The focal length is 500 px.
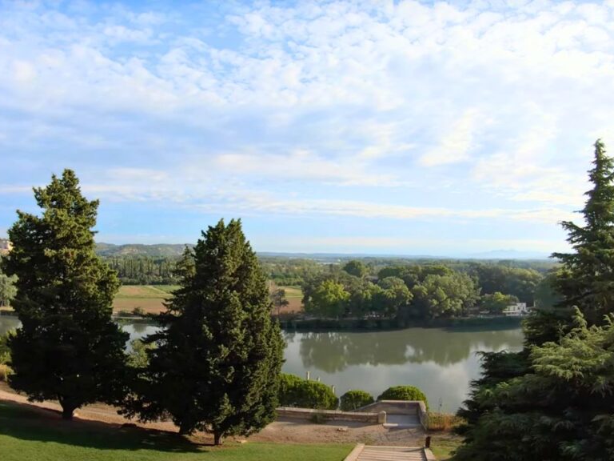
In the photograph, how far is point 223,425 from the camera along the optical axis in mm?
13032

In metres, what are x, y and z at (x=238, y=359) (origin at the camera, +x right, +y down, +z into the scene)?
(-1.79, 3.37, 12.97)

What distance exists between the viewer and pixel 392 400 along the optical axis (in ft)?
64.6

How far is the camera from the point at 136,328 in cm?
5692

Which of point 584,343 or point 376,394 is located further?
point 376,394

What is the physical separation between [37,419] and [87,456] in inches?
158

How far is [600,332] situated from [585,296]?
437 centimetres

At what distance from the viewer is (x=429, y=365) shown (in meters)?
37.9

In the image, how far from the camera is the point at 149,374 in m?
14.0

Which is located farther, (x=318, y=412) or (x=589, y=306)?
(x=318, y=412)

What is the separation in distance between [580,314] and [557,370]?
4.28 m

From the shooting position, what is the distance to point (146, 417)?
45.6 feet

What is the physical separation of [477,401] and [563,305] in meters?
4.15

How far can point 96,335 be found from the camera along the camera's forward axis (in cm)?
1406

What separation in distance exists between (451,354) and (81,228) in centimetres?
3596

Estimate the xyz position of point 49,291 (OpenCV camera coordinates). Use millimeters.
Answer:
(-7069, 1682, 13443)

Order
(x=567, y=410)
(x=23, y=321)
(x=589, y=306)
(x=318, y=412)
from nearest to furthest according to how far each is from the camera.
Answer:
1. (x=567, y=410)
2. (x=589, y=306)
3. (x=23, y=321)
4. (x=318, y=412)

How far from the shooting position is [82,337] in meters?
13.8

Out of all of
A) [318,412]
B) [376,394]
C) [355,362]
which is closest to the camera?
[318,412]

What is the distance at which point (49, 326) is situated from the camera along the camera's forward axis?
13527 millimetres

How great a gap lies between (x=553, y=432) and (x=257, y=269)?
907 cm

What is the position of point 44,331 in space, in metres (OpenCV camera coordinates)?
(-7.34, 2.83, 13.65)

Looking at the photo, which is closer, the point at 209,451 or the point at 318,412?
the point at 209,451
